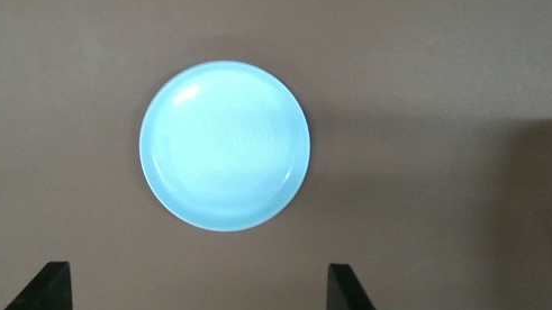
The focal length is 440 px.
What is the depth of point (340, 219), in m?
0.501
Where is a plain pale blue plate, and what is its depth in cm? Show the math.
Pixel: (224, 130)
Endpoints: (164, 86), (284, 206)
Size in pixels = sqrt((284 - 164)**2 + (206 - 86)**2) = 170 px
Real size ~ 18.7 cm
Distance from the camera = focal length * real size / size in pixels = 440 * 18.7 / 170 = 48.4 cm
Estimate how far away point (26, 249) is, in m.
0.502
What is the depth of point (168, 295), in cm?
50.7
